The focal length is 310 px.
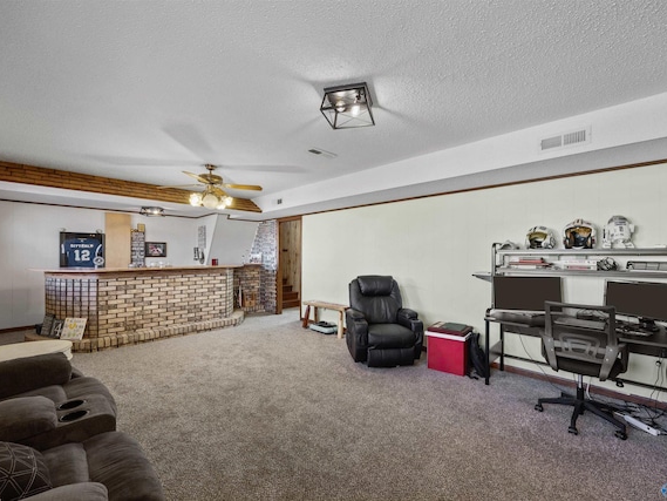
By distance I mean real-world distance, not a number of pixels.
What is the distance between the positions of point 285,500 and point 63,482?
109cm

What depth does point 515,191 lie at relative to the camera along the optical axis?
3738 millimetres

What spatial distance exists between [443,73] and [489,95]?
523mm

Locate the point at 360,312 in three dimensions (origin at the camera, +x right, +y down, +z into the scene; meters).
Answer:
(0.37, 0.85, 4.23)

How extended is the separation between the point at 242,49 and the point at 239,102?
0.67m

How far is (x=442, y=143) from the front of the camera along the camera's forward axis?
334 cm

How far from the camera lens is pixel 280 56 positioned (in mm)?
1908

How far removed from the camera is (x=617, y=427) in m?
2.47

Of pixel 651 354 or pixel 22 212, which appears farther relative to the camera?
pixel 22 212

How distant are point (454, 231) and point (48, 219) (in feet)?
23.1

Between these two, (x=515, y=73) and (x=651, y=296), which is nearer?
(x=515, y=73)

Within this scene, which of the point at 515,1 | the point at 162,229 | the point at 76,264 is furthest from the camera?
the point at 162,229

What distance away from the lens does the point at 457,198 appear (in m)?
4.22

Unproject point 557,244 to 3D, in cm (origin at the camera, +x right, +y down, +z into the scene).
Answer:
(248, -6, 343)

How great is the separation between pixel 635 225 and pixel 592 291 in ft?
2.45

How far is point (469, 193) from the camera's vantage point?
4.11m

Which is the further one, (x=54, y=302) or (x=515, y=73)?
(x=54, y=302)

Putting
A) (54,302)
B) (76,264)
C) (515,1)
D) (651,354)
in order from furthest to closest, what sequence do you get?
(76,264)
(54,302)
(651,354)
(515,1)

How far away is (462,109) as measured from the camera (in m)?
2.58

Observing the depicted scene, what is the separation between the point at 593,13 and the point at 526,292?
8.75ft

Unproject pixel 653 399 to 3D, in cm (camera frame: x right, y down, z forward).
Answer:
(301, 140, 291)

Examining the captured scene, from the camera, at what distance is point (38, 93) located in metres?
2.32

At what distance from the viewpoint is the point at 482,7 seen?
4.98 feet
